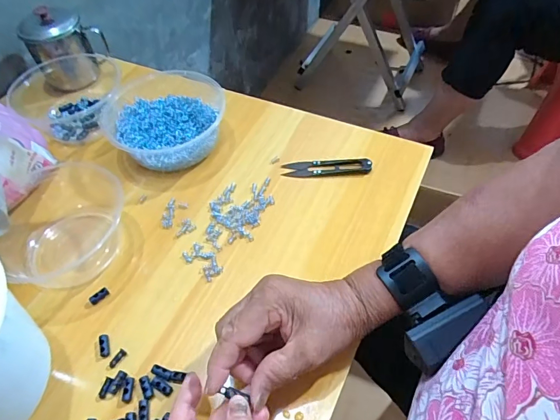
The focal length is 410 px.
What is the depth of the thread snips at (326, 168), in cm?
47.7
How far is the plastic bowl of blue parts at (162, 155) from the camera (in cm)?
51.8
